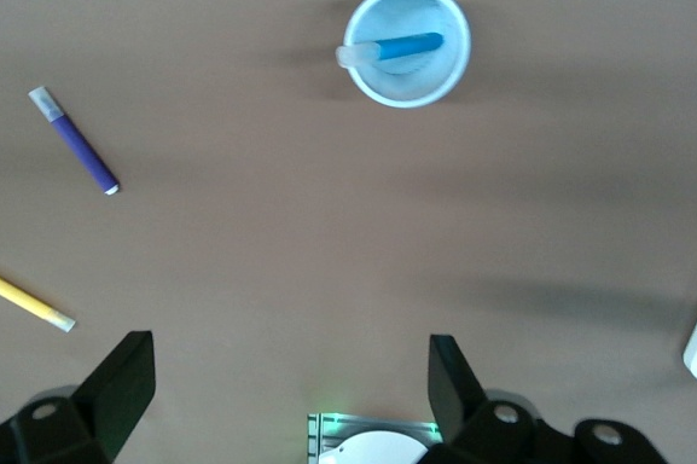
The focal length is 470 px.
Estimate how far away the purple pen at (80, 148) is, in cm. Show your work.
Real span ≈ 13.4 cm
Edges: (35, 89), (115, 192)
Span in pixels = √((115 − 35)² + (192 − 89)²) = 130 px
Distance from the camera = focal length × real span / span in pixels = 470 × 13.4 / 130 = 48.4 cm
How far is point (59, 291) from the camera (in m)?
0.604
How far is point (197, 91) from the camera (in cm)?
47.4
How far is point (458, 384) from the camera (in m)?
0.117
